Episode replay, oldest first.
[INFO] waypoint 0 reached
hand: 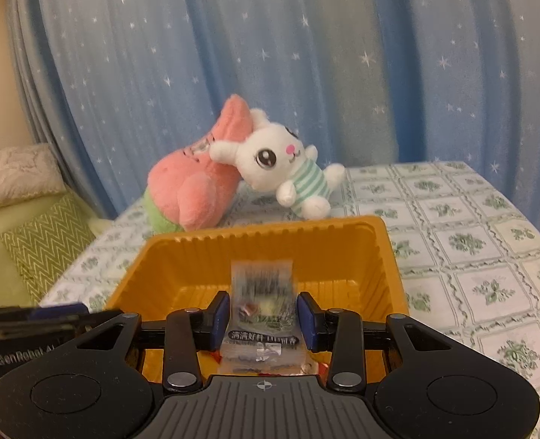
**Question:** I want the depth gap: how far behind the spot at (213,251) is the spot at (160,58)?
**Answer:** 14.6 inches

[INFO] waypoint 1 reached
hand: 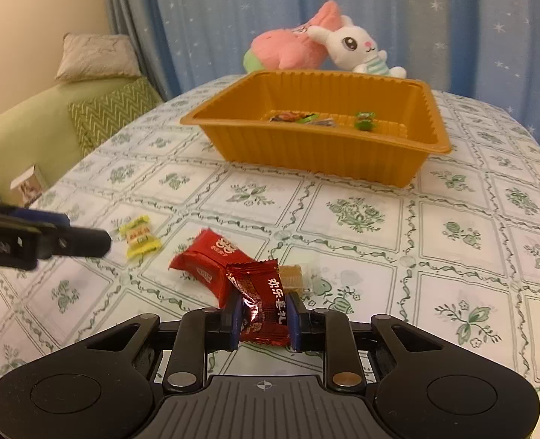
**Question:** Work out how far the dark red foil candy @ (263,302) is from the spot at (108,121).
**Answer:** 48.3 inches

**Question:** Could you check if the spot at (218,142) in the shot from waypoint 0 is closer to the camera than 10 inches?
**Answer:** No

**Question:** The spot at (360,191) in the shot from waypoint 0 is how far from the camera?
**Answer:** 18.5 inches

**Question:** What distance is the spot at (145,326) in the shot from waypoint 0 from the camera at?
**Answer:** 3.3 inches

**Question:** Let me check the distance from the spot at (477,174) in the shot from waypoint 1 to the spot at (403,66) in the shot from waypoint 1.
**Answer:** 20.2 inches

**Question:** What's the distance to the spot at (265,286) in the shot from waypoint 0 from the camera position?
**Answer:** 5.5 inches

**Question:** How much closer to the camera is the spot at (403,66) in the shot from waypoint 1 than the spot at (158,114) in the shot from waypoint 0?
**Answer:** 6.7 inches

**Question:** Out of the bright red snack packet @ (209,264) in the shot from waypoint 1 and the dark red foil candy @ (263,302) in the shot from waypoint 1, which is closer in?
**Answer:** The dark red foil candy

